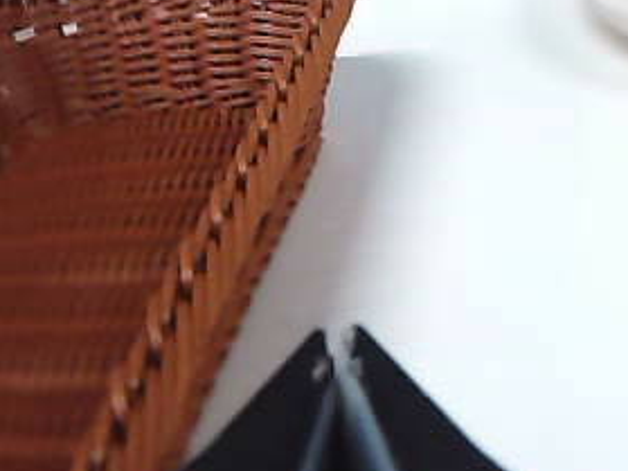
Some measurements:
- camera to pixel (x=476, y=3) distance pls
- 472mm
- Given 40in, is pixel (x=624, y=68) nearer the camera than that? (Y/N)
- Y
